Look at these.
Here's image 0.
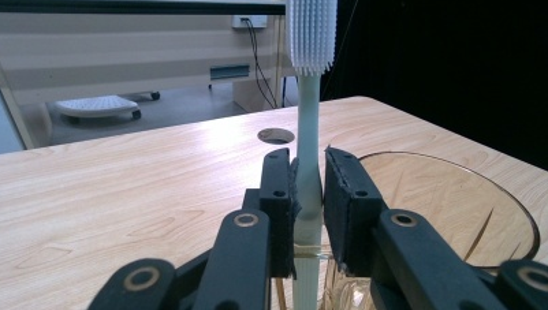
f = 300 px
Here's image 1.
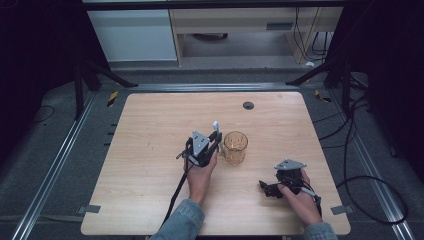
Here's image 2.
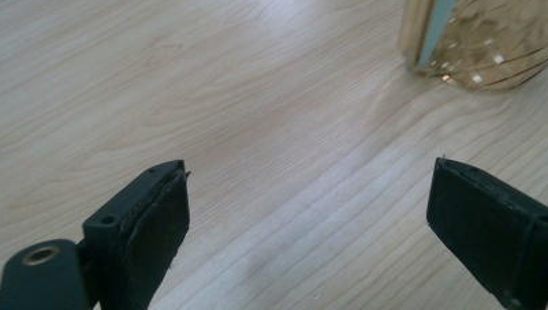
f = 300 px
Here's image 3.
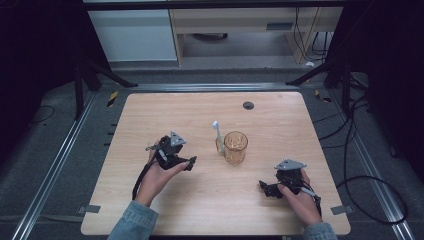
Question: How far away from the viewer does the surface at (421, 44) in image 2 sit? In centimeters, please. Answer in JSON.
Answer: {"answer_cm": 16.5}

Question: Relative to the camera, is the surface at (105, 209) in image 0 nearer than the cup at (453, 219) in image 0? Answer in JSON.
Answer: {"answer": false}

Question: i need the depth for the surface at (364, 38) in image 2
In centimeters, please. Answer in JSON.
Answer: {"answer_cm": 21.9}

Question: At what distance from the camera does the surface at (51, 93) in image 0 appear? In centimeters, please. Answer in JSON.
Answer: {"answer_cm": 119.7}

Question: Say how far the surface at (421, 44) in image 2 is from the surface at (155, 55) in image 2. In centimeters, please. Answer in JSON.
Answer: {"answer_cm": 18.9}

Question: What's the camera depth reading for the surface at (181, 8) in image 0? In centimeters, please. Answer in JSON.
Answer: {"answer_cm": 101.3}

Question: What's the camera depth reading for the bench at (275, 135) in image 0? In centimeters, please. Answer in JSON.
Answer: {"answer_cm": 39.7}

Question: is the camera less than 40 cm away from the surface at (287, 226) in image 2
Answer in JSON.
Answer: {"answer": true}

